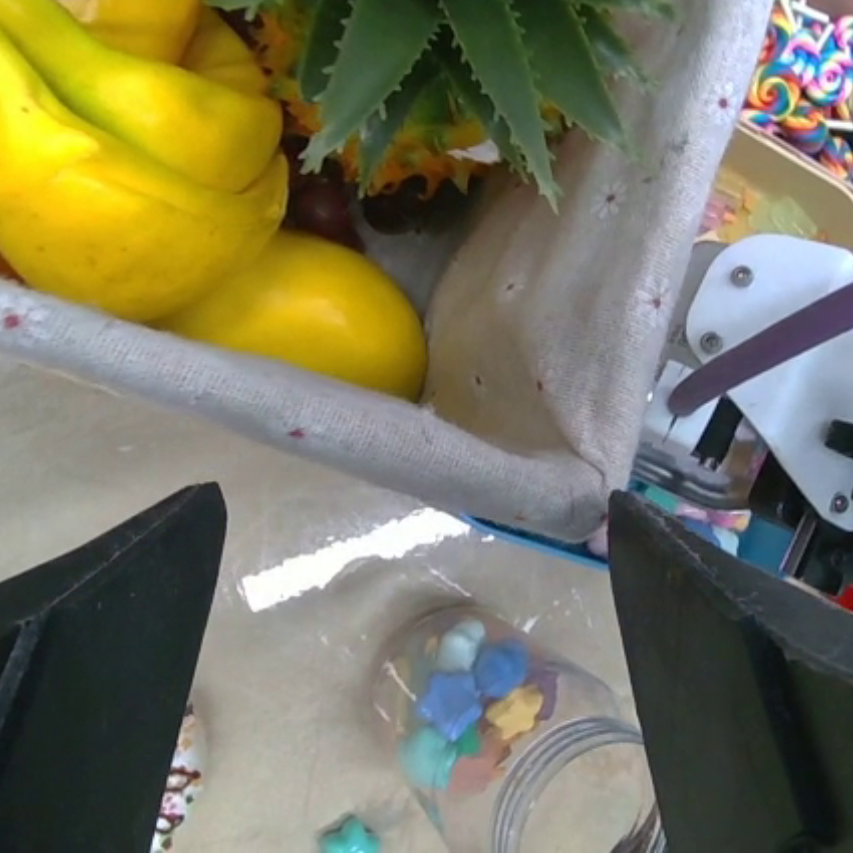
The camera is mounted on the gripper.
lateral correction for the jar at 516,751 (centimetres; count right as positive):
2.6
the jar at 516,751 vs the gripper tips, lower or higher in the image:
lower
